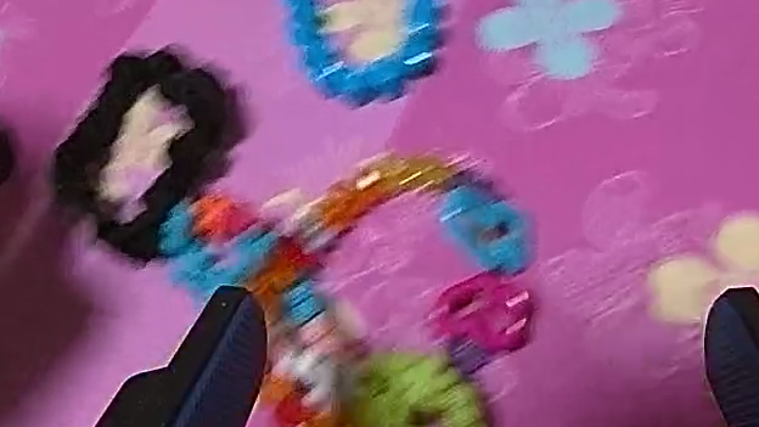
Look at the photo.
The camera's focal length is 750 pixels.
Distance from the black scrunchie seen at (200, 152) to the pink charm seen at (490, 310)?
9.0 cm
how wide the pink charm seen at (490, 310) is?
2.2 cm
In terms of distance to the camera, which is greater: the black scrunchie seen at (200, 152) or the pink charm seen at (490, 310)?
the black scrunchie
